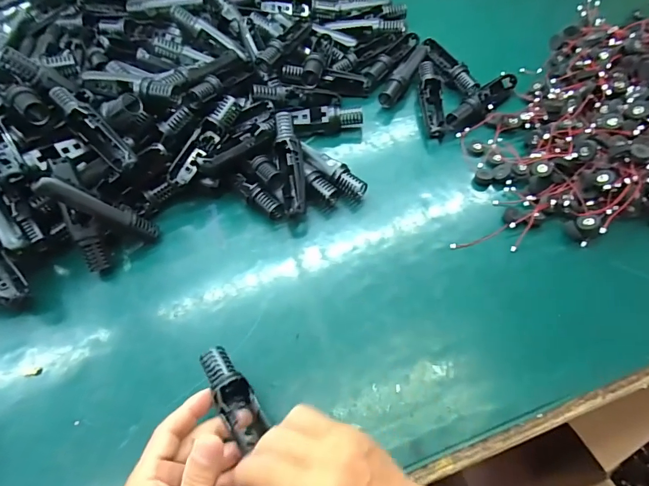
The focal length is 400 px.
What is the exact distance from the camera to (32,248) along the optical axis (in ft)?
1.371

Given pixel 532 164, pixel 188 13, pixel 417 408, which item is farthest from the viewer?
pixel 188 13

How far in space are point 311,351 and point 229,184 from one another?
0.743ft

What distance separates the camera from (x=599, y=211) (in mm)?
434

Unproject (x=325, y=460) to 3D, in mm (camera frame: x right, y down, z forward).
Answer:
(0, 138, 256)

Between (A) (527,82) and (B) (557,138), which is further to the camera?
(A) (527,82)

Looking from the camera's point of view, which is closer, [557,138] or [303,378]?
[303,378]

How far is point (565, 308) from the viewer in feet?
1.342

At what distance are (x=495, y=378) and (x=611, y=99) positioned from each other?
1.180ft

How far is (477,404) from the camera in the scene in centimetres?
36.2

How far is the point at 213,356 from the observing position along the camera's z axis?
0.344m

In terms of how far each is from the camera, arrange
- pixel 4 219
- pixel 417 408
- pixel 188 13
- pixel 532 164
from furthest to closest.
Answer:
pixel 188 13, pixel 532 164, pixel 4 219, pixel 417 408

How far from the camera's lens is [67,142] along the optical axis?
1.426 feet

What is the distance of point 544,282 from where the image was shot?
0.421 meters

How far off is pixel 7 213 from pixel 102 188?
93 mm

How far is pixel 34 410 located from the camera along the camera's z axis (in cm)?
37.6

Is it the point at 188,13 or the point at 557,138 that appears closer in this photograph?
the point at 557,138

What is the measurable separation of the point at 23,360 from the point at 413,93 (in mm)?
562

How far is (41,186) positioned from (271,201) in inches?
8.60

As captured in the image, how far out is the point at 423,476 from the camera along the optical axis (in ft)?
1.107

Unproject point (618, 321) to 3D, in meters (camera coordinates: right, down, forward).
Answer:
(0.290, 0.078, 0.398)

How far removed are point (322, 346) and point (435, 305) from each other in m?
0.122

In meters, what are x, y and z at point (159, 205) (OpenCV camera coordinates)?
(-0.193, -0.043, 0.471)
